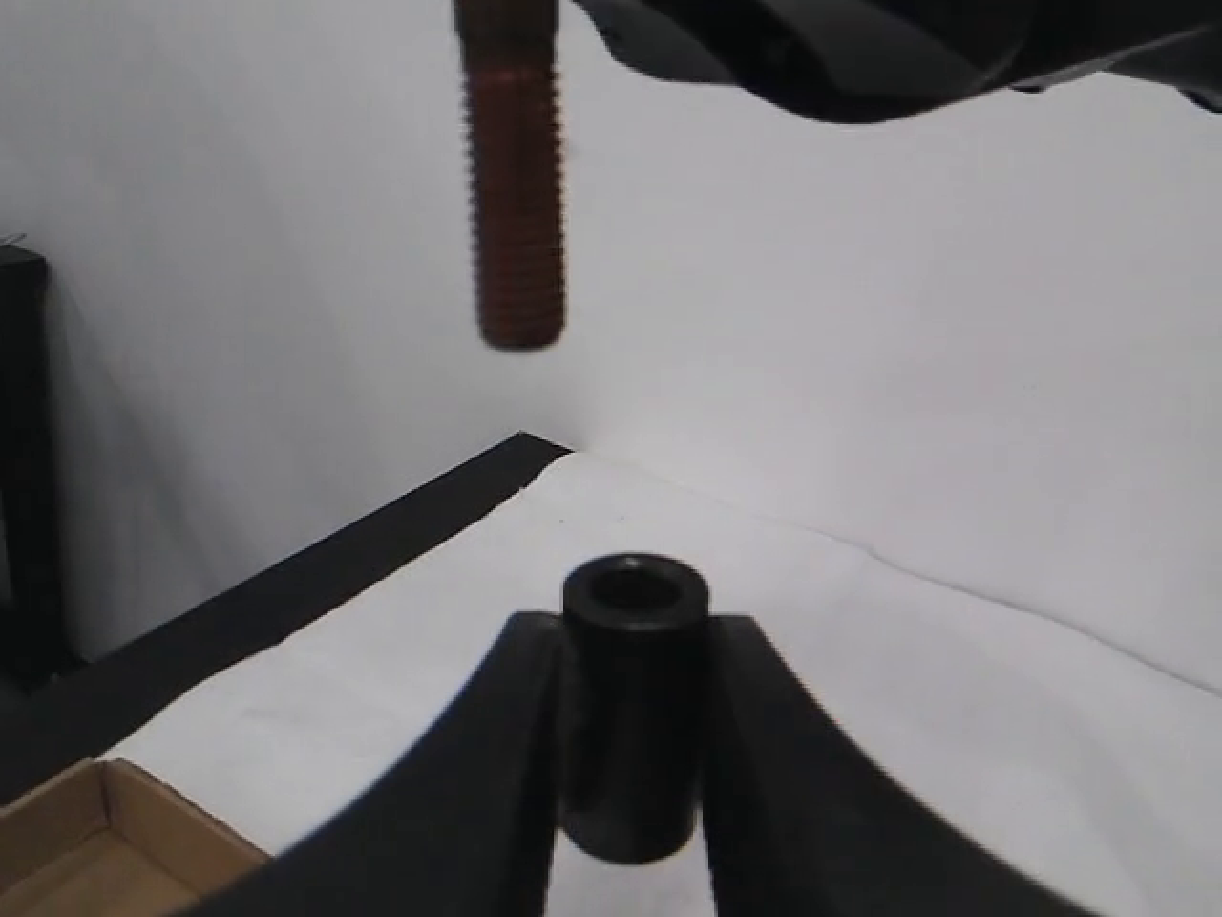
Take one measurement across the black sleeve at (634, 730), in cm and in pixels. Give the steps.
True size ~ 3.6 cm
Endpoints: (632, 864), (637, 553)
Size in the image = sqrt((637 - 632)**2 + (864 - 553)**2) = 311 px
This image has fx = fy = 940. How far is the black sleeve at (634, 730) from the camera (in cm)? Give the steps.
Depth = focal length * true size / size in the image = 940 * 3.6 / 311 = 10.9 cm
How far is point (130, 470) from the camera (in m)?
1.262
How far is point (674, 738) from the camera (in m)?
0.106
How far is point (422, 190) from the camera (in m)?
0.877
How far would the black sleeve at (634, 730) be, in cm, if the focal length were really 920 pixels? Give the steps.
Depth = focal length * true size / size in the image = 920 * 3.6 / 311 = 10.6 cm
